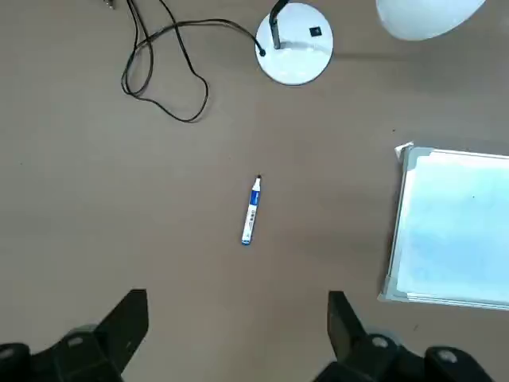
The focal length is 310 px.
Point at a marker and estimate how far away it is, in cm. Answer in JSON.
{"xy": [250, 210], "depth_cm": 58.6}
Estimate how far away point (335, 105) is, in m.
0.571
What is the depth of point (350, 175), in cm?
58.4
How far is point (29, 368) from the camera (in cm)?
9.3
